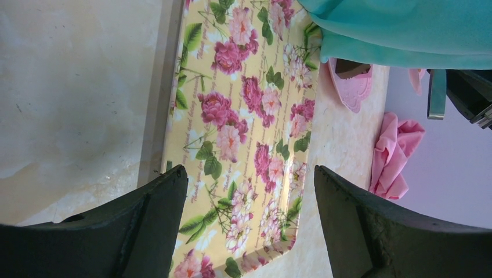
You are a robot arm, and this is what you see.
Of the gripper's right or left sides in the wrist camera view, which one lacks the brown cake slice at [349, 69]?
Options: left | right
left
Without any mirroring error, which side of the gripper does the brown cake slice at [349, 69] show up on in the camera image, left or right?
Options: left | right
right
